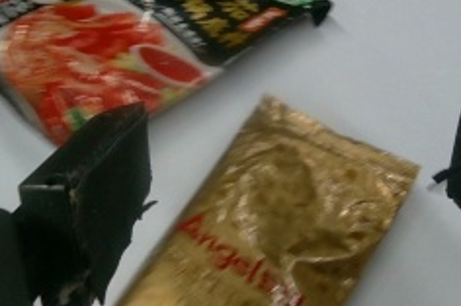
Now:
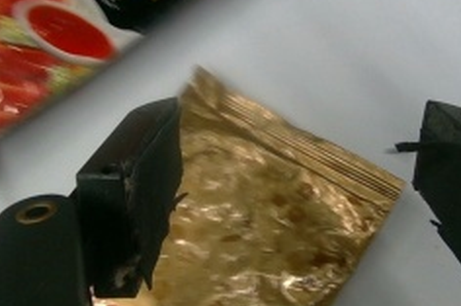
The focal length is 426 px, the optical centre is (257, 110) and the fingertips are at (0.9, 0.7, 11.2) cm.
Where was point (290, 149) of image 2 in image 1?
[336, 147]
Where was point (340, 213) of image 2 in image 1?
[375, 189]
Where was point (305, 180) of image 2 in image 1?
[349, 167]
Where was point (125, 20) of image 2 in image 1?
[210, 59]
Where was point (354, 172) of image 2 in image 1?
[383, 162]
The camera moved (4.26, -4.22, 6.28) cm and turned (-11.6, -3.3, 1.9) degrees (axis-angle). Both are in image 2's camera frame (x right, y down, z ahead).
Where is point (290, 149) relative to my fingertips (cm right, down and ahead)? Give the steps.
In image 1: (336, 147)
Lens distortion: small
Corrected for the turn = (336, 147) rotated by (11.6, 3.3, -1.9) degrees = (362, 57)
Shift in y = 57 - 149 = -92 px
Pixels from centre = 57 - 110 = -53 px
Depth = (focal length * move down - pixels from centre * move ahead) / shift = (426 * (-4.22) - (-53) * 6.28) / (-92) = (-1797.72 - (-332.84)) / (-92) = -1464.88 / (-92) = 15.9 cm
Right of the camera = (x - centre x) * depth / focal length = (290 - 257) * 15.9 / 426 = 1.2 cm
Down from the camera = (y - centre y) * depth / focal length = (149 - 110) * 15.9 / 426 = 1.5 cm
From the fingertips = (right, down, depth) - fingertips = (1.2, 1.5, 15.9) - (0.9, 0.7, 11.2) = (0.3, 0.8, 4.7) cm
Would the fingertips close on that exact spot? no
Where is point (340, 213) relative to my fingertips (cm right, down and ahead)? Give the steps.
In image 1: (375, 189)
Lens distortion: small
Corrected for the turn = (375, 189) rotated by (11.6, 3.3, -1.9) degrees = (401, 98)
Shift in y = 98 - 213 = -115 px
Pixels from centre = 98 - 110 = -12 px
Depth = (focal length * move down - pixels from centre * move ahead) / shift = (426 * (-4.22) - (-12) * 6.28) / (-115) = (-1797.72 - (-75.36)) / (-115) = -1722.36 / (-115) = 15.0 cm
Right of the camera = (x - centre x) * depth / focal length = (340 - 257) * 15.0 / 426 = 2.9 cm
Down from the camera = (y - centre y) * depth / focal length = (213 - 110) * 15.0 / 426 = 3.6 cm
From the fingertips = (right, down, depth) - fingertips = (2.9, 3.6, 15.0) - (0.9, 0.7, 11.2) = (2.0, 2.9, 3.8) cm
Would the fingertips close on that exact spot? no
